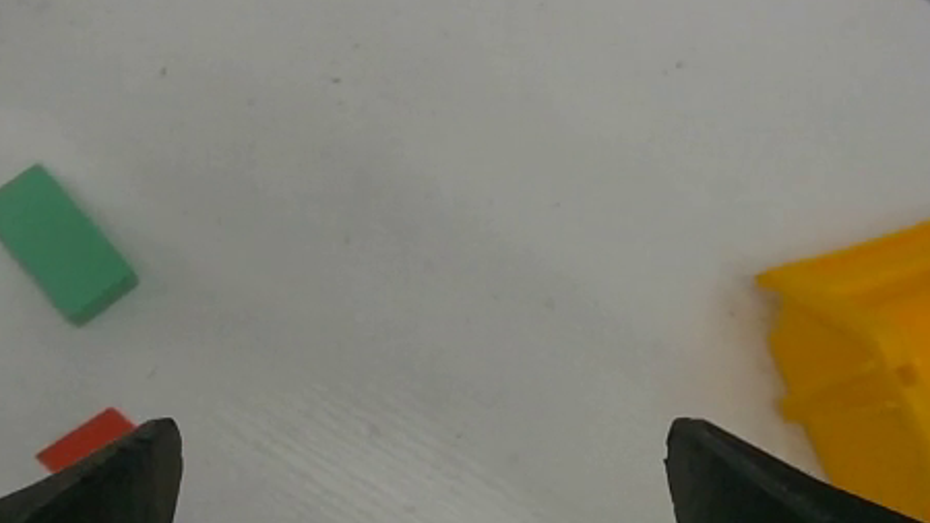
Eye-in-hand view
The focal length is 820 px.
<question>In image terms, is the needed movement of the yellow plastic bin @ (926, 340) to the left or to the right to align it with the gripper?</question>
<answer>Left</answer>
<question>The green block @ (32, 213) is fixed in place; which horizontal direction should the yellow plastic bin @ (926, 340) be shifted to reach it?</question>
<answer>Left</answer>
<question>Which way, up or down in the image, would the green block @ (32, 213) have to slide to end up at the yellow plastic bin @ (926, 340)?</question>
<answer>Down</answer>
